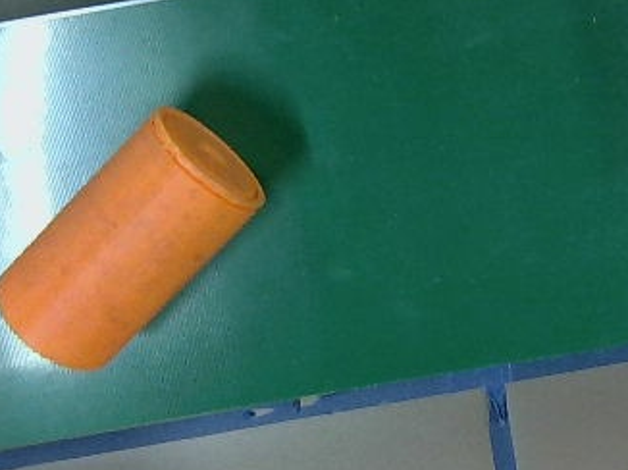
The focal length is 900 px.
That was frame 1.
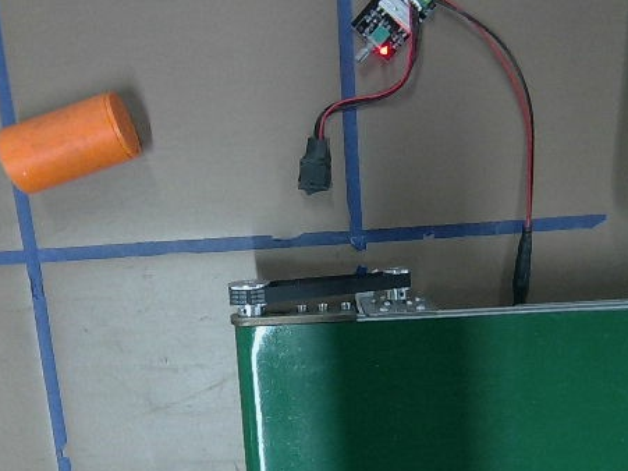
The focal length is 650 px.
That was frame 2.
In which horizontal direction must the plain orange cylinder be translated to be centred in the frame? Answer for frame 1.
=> right
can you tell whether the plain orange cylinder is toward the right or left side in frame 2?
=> left
